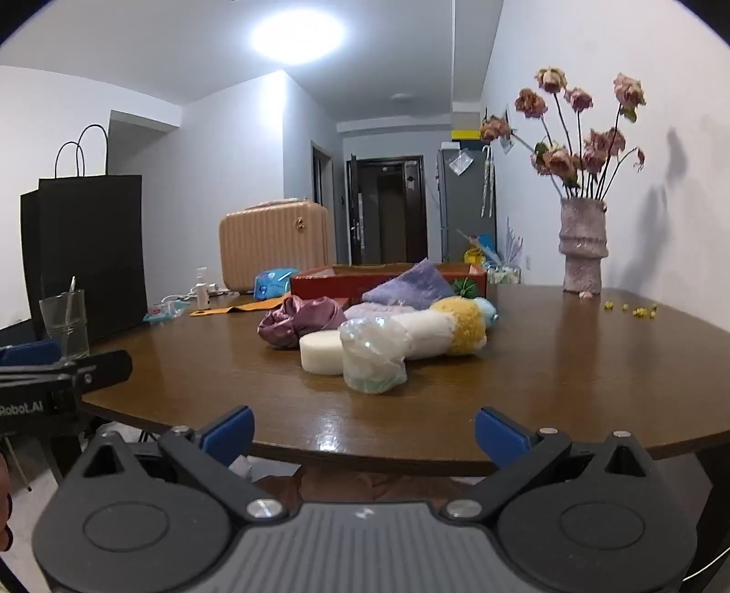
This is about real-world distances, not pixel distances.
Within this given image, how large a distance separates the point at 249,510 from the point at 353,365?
8.79 inches

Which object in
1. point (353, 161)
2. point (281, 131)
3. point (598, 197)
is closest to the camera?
point (598, 197)

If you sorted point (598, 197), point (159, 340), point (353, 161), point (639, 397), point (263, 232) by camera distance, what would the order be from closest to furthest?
point (639, 397) < point (159, 340) < point (598, 197) < point (263, 232) < point (353, 161)

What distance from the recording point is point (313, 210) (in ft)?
2.641

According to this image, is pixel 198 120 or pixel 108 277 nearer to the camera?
pixel 108 277

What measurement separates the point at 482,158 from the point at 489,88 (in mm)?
719

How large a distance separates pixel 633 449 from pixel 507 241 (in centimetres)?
278.3

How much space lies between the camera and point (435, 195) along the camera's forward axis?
4505 millimetres

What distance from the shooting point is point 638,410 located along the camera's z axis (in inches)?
7.86

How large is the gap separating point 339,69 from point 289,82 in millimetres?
517

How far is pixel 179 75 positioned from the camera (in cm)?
213.5

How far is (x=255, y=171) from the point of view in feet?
9.223

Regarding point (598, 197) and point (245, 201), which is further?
point (245, 201)

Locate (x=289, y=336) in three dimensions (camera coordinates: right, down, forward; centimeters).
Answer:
(-9.1, 0.8, 39.4)

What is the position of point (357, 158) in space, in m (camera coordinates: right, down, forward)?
(-0.129, -2.523, 4.558)

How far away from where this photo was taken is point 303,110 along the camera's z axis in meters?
3.088

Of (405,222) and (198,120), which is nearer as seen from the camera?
(198,120)

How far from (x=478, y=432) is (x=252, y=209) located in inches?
35.35

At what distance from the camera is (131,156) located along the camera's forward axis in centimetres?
295.1

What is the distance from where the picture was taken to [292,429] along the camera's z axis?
22.7 cm

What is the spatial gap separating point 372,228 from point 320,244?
4.190 metres

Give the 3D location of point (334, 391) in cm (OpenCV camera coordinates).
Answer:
(-2.7, 5.2, 28.4)

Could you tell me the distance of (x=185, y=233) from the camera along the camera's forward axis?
308.1 cm
